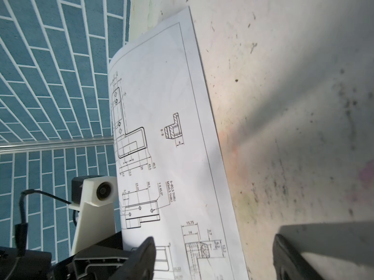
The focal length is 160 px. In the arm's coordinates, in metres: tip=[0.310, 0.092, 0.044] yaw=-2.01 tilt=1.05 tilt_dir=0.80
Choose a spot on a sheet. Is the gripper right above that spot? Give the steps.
Sheet: pixel (164, 162)
Going straight down, the gripper lands at: (250, 224)
Error right in the picture ≈ -0.064 m
Error up in the picture ≈ 0.033 m
Picture right, in the arm's axes = (cos(yaw), sin(yaw)) = (cos(-2.01), sin(-2.01)) = (-0.425, -0.905)
Picture up, in the arm's axes = (-sin(yaw), cos(yaw)) = (0.905, -0.425)
Move = error right × picture right + error up × picture up = -0.064 × (-0.425, -0.905) + 0.033 × (0.905, -0.425) = (0.057, 0.044) m
Target = tip + move = (0.310, 0.092) + (0.057, 0.044) = (0.367, 0.136) m
Distance to move = √(0.057² + 0.044²) = 0.072 m
Lined up (within 0.02 m)? 0.072 ≥ 0.02, so no
